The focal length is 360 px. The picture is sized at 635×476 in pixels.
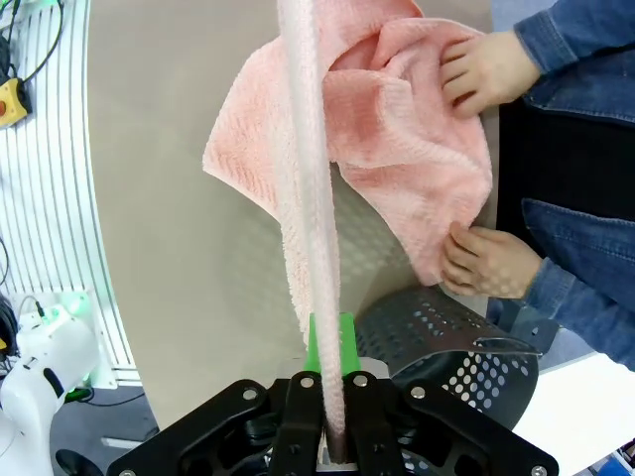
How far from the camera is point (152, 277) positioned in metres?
0.485

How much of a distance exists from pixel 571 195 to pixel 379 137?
0.837 feet

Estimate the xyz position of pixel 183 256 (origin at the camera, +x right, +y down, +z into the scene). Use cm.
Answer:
(-19.2, 1.6, 48.2)

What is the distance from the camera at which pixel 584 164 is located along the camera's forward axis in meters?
0.332

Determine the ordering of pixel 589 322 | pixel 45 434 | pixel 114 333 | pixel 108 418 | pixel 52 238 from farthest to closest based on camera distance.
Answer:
pixel 108 418
pixel 114 333
pixel 52 238
pixel 45 434
pixel 589 322

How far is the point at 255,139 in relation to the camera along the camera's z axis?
42.2 cm

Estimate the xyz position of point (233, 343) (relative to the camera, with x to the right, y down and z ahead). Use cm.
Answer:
(-13.2, 15.3, 53.0)

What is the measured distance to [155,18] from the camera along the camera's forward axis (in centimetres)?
38.3

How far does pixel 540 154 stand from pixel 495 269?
0.168 meters

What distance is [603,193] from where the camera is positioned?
314 millimetres

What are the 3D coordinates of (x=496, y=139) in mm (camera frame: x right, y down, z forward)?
(269, -160, 482)

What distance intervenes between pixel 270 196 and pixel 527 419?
0.785m

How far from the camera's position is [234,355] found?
53.6 cm

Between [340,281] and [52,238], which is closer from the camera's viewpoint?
[340,281]

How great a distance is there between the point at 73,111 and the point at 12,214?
27.1 cm

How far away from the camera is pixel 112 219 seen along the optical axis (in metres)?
0.455

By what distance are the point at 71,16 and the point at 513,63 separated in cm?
75.5

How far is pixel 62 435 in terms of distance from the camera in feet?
5.502

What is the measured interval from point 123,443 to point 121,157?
2.043 meters

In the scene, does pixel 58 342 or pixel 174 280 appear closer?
pixel 174 280

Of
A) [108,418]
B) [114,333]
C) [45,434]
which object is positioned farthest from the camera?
[108,418]

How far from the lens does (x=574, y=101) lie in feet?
1.081

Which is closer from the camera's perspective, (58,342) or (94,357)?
(58,342)
